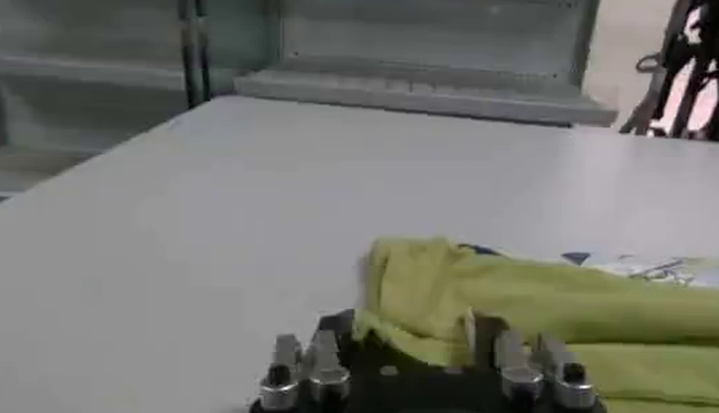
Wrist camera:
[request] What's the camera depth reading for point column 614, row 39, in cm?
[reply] 126.6
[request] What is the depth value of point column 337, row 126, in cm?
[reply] 55.2
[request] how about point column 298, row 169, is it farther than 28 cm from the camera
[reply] Yes
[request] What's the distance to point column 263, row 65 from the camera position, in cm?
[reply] 126.2
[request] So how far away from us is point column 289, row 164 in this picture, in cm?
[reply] 43.0
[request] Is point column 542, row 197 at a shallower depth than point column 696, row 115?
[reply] Yes
